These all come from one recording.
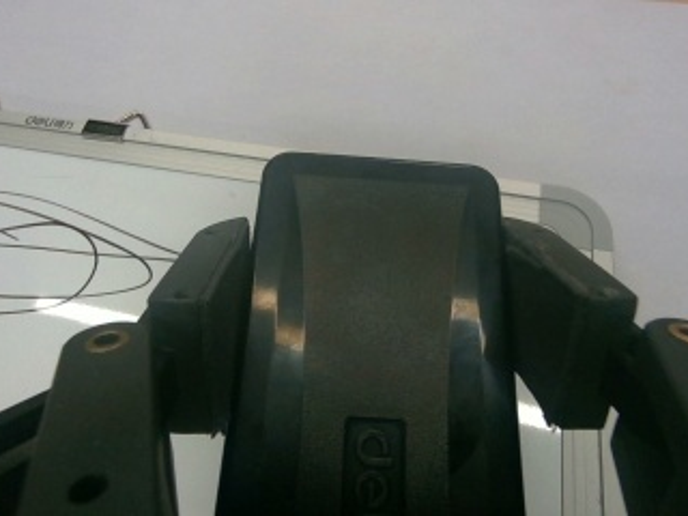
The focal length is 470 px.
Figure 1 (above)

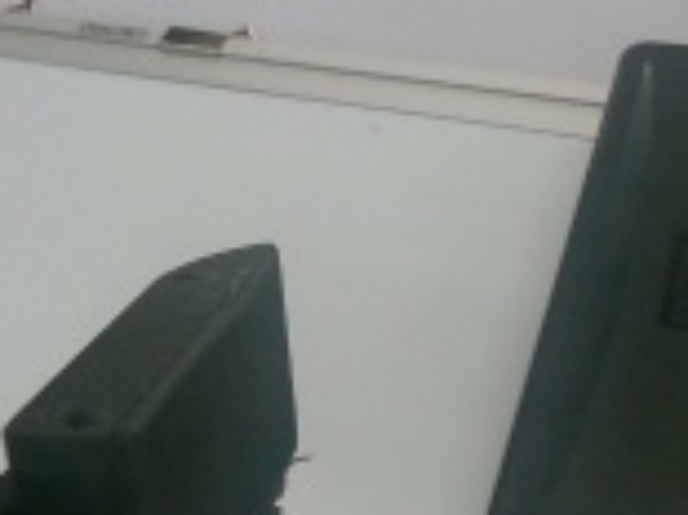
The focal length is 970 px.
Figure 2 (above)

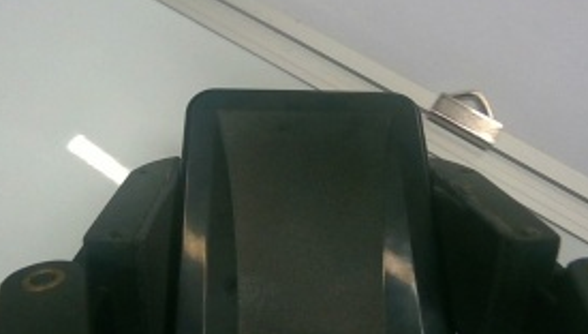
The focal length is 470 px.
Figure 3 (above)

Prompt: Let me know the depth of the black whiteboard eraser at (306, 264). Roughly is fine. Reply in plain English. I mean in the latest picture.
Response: Roughly 3 inches.

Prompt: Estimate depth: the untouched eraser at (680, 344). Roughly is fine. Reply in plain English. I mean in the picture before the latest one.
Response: It's 6 inches away.

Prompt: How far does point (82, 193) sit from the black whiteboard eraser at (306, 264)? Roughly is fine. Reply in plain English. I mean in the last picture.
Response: I get 3 inches.

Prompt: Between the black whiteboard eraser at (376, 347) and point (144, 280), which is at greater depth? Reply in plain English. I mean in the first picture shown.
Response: Point (144, 280) is more distant.

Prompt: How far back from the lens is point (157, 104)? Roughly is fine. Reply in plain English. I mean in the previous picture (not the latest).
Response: Close to 11 inches.

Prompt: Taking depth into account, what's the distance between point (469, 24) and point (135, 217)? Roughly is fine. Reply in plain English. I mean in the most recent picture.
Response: 5 inches

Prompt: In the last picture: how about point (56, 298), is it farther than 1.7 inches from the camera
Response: Yes.

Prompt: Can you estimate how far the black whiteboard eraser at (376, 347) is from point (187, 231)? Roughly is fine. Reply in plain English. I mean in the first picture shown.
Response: My estimate is 5 inches.

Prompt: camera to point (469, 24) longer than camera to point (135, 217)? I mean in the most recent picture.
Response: Yes.

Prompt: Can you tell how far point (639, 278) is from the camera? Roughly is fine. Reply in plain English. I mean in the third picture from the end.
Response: I'd estimate 7 inches.

